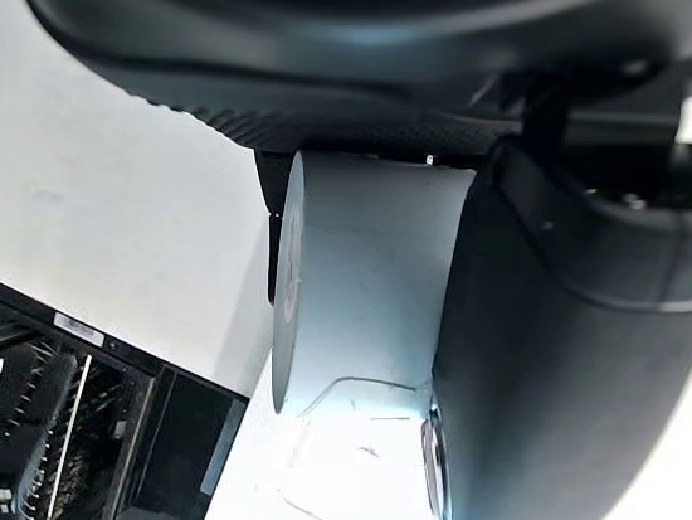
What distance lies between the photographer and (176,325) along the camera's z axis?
38.6 cm

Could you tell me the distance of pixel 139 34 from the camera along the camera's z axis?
44 millimetres

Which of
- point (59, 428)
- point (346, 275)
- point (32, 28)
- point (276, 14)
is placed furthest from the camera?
point (59, 428)

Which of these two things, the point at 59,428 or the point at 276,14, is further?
the point at 59,428

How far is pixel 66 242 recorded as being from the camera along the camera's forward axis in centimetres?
39.6

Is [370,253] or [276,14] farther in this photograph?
[370,253]

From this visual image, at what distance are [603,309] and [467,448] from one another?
1.34 inches

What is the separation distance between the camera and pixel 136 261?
0.38m

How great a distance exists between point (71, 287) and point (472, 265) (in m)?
0.46

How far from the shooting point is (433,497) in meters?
0.08

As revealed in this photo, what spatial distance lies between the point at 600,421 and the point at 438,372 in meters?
0.03

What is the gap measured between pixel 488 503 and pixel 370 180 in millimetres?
64

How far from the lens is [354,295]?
0.07 meters

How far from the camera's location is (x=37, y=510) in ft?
1.68

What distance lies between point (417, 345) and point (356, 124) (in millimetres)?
48

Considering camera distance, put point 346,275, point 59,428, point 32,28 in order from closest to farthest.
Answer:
1. point 346,275
2. point 32,28
3. point 59,428

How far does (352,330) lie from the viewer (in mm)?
73

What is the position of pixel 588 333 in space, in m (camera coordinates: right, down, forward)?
(0.028, 0.009, 0.042)

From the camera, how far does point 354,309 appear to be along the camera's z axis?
2.87 inches

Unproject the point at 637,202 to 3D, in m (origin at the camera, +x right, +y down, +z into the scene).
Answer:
(0.032, -0.006, 0.039)

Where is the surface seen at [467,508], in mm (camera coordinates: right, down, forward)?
(21, 43, 63)

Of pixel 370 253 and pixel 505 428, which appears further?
pixel 370 253

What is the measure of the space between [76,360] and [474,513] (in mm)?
487
